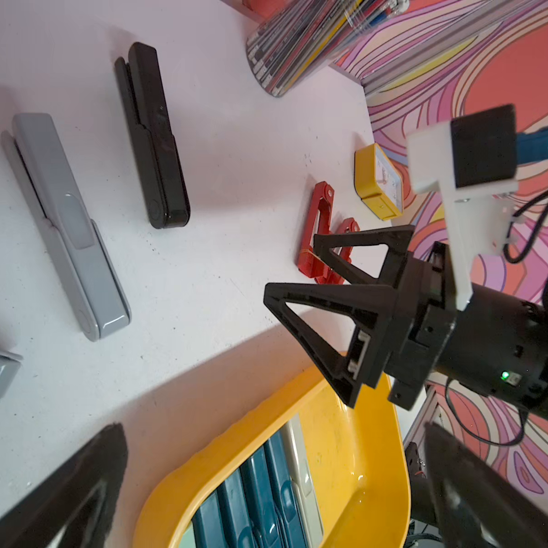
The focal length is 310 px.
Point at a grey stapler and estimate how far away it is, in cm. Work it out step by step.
Location: (36, 155)
Endpoints: (40, 234), (87, 214)
Apparent size = √((87 - 40)² + (234 - 214)²) = 51 px
True size ≈ 3.3 cm
Distance from the camera = focal length · true size / apparent size = 310 · 3.3 / 51 = 20.1 cm
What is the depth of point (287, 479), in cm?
30.1
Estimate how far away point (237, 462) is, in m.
0.22
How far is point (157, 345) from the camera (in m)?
0.26
